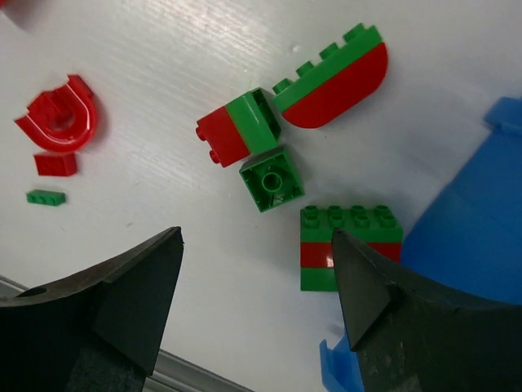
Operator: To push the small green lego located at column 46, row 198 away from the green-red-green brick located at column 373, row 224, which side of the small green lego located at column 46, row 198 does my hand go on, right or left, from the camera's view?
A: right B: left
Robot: A
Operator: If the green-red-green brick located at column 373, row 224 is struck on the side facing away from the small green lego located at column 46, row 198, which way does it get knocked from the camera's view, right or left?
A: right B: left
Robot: B
